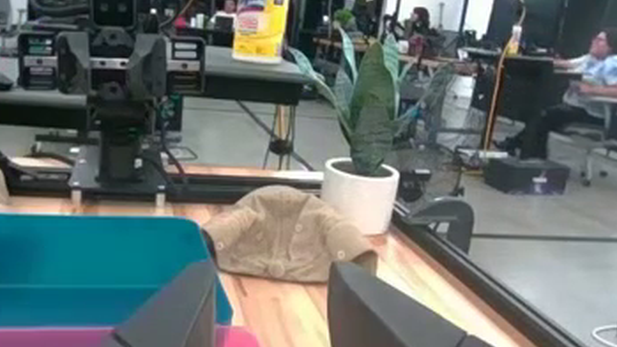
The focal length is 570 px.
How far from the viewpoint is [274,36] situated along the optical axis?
1203mm

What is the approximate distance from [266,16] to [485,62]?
360.6 cm

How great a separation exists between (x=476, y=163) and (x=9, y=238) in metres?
4.071

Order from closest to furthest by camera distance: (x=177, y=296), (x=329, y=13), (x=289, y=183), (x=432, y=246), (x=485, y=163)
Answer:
(x=177, y=296)
(x=432, y=246)
(x=289, y=183)
(x=485, y=163)
(x=329, y=13)

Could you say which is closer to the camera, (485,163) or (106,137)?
(106,137)

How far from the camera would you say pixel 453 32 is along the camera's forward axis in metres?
5.085

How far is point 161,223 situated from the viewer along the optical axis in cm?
51.2

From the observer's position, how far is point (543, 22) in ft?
16.046

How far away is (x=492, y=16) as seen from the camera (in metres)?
4.823

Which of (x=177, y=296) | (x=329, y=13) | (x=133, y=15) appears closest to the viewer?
(x=177, y=296)

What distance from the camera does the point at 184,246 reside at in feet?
1.712

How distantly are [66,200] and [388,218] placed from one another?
41.2 cm

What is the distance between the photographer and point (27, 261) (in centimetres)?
48.9

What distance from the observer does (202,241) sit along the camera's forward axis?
471mm

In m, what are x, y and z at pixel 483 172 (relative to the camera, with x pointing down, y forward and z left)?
(-0.003, 4.290, -1.218)

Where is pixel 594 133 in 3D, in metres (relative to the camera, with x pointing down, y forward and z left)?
(-0.299, 4.735, -2.158)

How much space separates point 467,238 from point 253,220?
1.028 feet

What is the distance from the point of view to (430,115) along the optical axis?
172.10 inches

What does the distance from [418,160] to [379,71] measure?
10.629ft

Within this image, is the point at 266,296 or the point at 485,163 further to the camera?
the point at 485,163

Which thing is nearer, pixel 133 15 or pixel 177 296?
pixel 177 296

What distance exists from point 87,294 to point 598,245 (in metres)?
3.543

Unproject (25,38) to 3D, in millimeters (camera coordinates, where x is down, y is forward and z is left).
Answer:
(-139, 552, 288)
